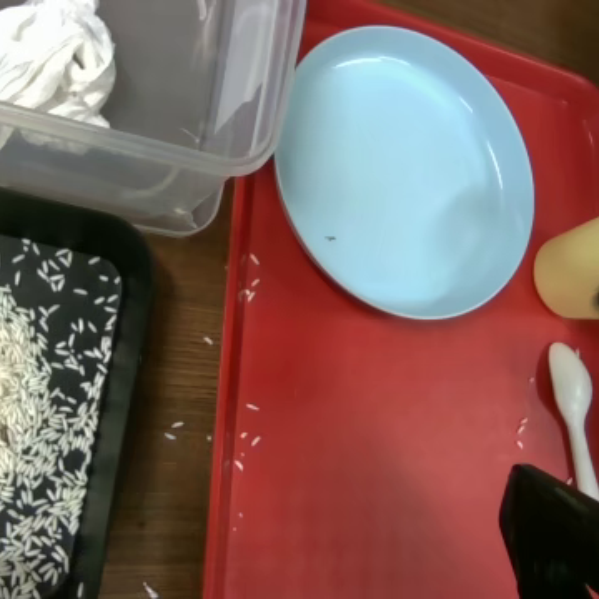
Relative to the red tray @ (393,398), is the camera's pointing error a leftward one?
Yes.
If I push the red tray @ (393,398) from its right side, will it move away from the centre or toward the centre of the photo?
Toward the centre.
